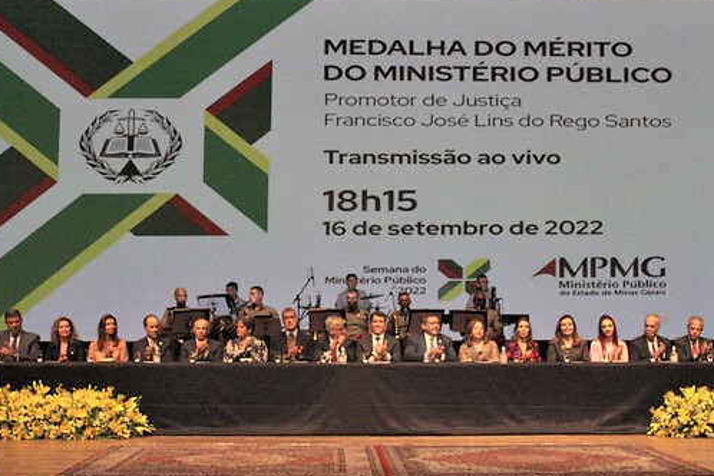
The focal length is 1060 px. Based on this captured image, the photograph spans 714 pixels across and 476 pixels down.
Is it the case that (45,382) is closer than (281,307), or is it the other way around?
(45,382)

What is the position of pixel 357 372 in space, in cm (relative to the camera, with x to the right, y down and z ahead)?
(0, 80, 633)

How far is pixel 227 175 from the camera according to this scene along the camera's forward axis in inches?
350

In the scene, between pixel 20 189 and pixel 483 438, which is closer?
pixel 483 438

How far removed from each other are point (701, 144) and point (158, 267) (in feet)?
15.3

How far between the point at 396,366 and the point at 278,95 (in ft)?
11.2

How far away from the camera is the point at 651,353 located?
738cm

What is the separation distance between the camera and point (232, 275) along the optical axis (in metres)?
8.77

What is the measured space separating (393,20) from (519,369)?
3.76 m

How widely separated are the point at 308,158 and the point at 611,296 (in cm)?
277

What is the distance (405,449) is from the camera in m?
5.68

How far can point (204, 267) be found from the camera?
28.8 ft

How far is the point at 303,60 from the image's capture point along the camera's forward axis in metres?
8.97

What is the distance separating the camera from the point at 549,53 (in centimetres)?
898

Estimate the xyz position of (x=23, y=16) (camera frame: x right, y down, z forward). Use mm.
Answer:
(-2803, -1863, 8942)

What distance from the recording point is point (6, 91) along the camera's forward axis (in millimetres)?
8908

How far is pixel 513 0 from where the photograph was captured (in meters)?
9.00

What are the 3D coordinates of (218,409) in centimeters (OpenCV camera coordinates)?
(-83, 102, 632)

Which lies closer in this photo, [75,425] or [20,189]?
[75,425]

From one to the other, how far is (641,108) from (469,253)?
6.28 feet

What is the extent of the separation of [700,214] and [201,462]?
5.41 metres
